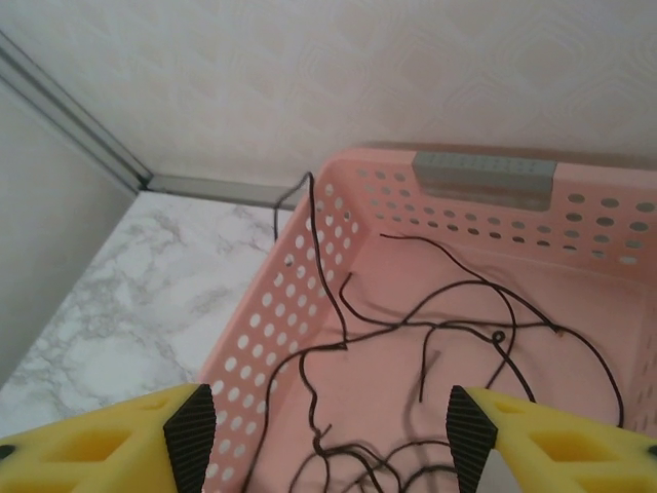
Report the depth value at the pink basket near (278, 309). about 11 in
the spot at pixel (280, 435) further than 19 in from cam
Answer yes or no. no
I'm checking: the spot at pixel (163, 58) further than 8 in from the camera? Answer yes or no. yes
Tell me how far into the scene the spot at pixel (501, 68) sits, measured from the camera. about 8 in
Is the spot at pixel (442, 327) more in the foreground than the spot at pixel (559, 217)? Answer yes or no. no
What distance is the spot at pixel (591, 271) from the camera at? about 10 in
What's the distance to the spot at pixel (28, 166) from the camera position? about 18 in
